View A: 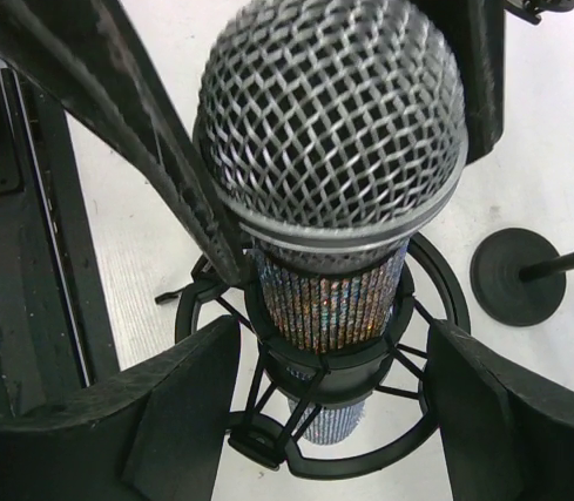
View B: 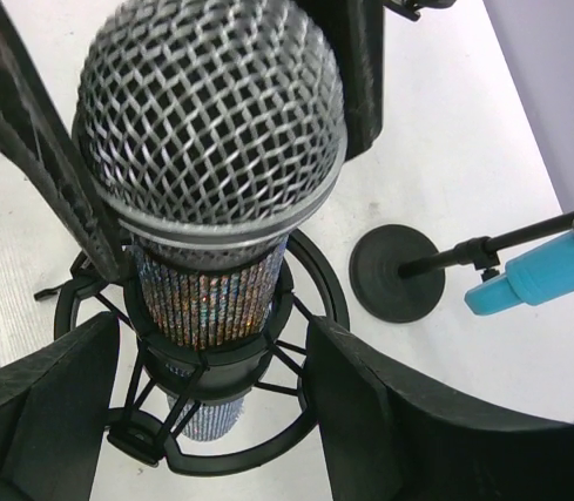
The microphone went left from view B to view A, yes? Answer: no
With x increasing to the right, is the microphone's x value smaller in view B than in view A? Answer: yes
